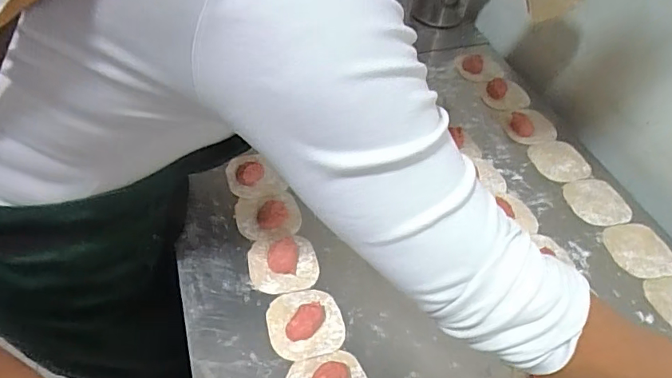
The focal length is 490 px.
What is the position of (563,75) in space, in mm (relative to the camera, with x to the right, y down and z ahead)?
(362, -181, 779)

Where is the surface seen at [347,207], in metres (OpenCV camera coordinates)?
(0.007, 0.011, 0.297)

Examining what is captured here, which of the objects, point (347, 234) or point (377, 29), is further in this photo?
point (347, 234)

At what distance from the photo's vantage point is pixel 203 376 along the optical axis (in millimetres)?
480

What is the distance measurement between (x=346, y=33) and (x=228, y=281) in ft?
1.227

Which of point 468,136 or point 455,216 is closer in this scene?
point 455,216

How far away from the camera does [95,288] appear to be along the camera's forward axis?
19.70 inches

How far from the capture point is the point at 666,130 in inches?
26.01

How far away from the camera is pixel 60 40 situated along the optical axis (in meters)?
0.286

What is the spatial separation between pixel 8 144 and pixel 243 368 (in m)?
0.289

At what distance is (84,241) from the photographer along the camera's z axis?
45.1 centimetres

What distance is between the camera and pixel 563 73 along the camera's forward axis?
781 millimetres

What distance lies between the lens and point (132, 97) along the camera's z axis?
0.314 meters

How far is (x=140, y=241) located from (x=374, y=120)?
36.0cm

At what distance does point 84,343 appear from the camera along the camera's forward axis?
0.566 metres

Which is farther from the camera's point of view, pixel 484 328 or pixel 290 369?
pixel 290 369

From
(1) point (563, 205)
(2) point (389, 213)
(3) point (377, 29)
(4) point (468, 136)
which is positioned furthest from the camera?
(4) point (468, 136)

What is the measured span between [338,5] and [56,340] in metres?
0.495

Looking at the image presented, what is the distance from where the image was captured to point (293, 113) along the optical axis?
269 mm

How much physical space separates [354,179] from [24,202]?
29.1cm

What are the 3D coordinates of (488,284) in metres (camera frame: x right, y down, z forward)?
(0.098, 0.061, 0.314)

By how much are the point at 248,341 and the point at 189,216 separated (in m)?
0.183

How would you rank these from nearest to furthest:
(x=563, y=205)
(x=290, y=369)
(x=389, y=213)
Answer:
(x=389, y=213), (x=290, y=369), (x=563, y=205)
